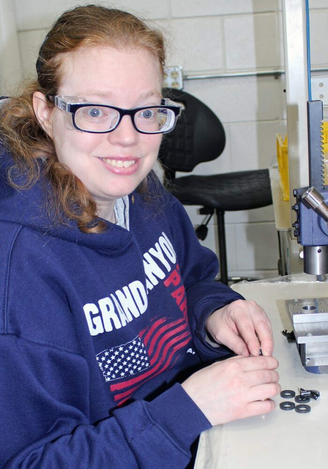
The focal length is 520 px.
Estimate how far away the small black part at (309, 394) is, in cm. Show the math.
Edge pixels: (299, 393), (319, 395)
Real span ≈ 3.0 cm
Span in pixels = √((319 - 299)² + (395 - 393)²) = 20 px
Depth = focal length · real span / span in pixels = 520 · 3.0 / 20 = 78.0 cm
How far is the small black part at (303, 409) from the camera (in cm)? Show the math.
Edge pixels: (294, 408), (310, 408)
Real span ≈ 2.2 cm
Span in pixels = 310 - 294 = 16 px
Depth = focal length · real span / span in pixels = 520 · 2.2 / 16 = 71.5 cm
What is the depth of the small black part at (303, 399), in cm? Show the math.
Edge pixels: (294, 398), (310, 400)
Real span ≈ 2.2 cm
Span in pixels = √((310 - 294)² + (400 - 398)²) = 16 px
Depth = focal length · real span / span in pixels = 520 · 2.2 / 16 = 71.5 cm
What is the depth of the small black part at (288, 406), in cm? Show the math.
Edge pixels: (279, 405), (295, 405)
Real span ≈ 2.2 cm
Span in pixels = 295 - 279 = 16 px
Depth = focal length · real span / span in pixels = 520 · 2.2 / 16 = 71.5 cm
